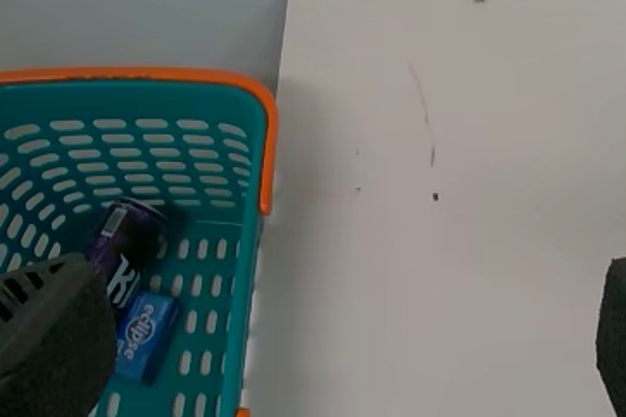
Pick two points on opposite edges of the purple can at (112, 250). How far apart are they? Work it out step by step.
Physical size ≈ 5.0 cm
Edges: (92, 240), (146, 267)
Apparent size = √((146 - 92)² + (267 - 240)²) = 60 px
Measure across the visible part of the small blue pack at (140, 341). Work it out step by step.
Physical size ≈ 7.3 cm
Edges: (129, 377), (157, 294)
Apparent size = √((157 - 129)² + (377 - 294)²) = 88 px
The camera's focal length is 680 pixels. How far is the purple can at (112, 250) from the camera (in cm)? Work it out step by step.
Distance from the camera = focal length · physical size / apparent size = 680 · 5.0 / 60 = 56.7 cm
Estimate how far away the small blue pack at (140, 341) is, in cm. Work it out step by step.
Distance from the camera = focal length · physical size / apparent size = 680 · 7.3 / 88 = 56.4 cm
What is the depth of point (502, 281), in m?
0.471
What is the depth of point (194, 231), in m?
0.641
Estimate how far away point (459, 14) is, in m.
0.581
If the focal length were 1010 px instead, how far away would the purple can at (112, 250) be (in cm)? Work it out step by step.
Distance from the camera = focal length · physical size / apparent size = 1010 · 5.0 / 60 = 84.2 cm
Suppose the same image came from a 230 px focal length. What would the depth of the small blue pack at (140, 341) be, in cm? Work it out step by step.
Distance from the camera = focal length · physical size / apparent size = 230 · 7.3 / 88 = 19.1 cm
